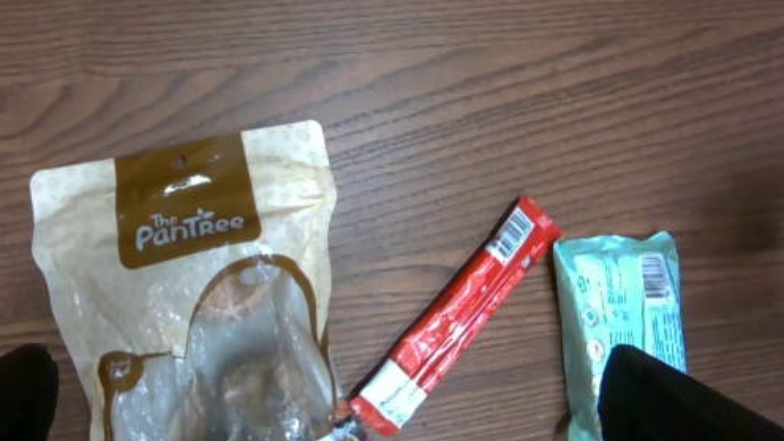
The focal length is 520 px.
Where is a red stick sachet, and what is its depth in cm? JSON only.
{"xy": [425, 351], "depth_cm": 28.6}
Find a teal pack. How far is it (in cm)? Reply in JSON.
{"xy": [620, 278], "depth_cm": 29.7}
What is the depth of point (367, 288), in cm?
29.3
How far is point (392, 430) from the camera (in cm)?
28.2
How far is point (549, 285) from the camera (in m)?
0.310
